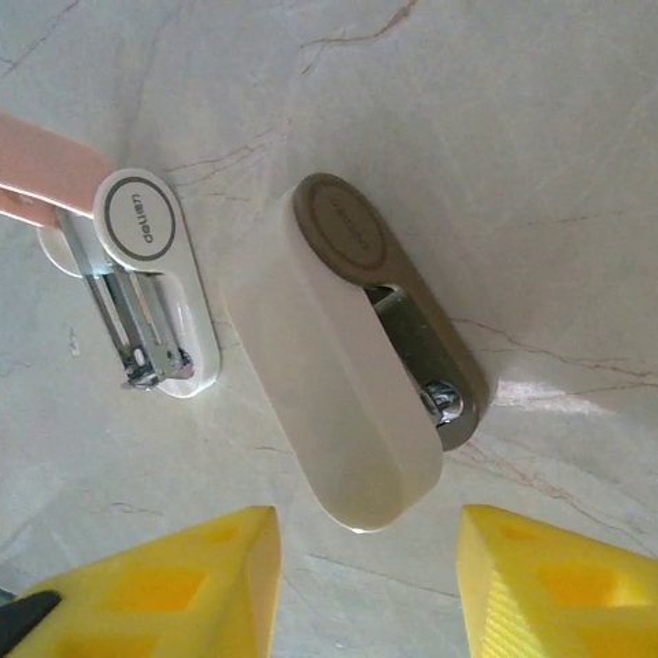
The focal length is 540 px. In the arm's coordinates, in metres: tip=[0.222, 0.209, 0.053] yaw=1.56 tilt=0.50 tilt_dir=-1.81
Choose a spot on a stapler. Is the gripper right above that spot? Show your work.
Stapler: pixel (373, 384)
Going straight down, the gripper lands at: (370, 526)
Gap right in the picture: about -0.003 m
Gap up in the picture: about 0.025 m
Picture right, in the arm's axes = (cos(yaw), sin(yaw)) = (cos(1.56), sin(1.56)) = (0.011, 1.000)
Picture up, in the arm's axes = (-sin(yaw), cos(yaw)) = (-1.000, 0.011)
Move = gap right * picture right + gap up * picture up = -0.003 * (0.011, 1.000) + 0.025 * (-1.000, 0.011) = (-0.025, -0.003) m
New position = tip + move = (0.222, 0.209) + (-0.025, -0.003) = (0.197, 0.206) m
Distance to move = sqrt((-0.025)^2 + (-0.003)^2) = 0.025 m
Lined up (within 0.02 m)? 0.025 >= 0.02, so no
